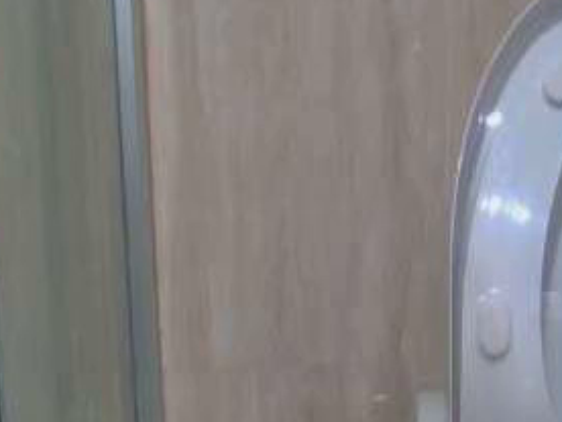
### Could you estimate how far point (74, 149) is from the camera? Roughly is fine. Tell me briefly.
897 mm, roughly.

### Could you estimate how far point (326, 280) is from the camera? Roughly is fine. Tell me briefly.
1010 mm, roughly.

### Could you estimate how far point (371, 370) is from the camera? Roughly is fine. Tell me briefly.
1010 mm, roughly.

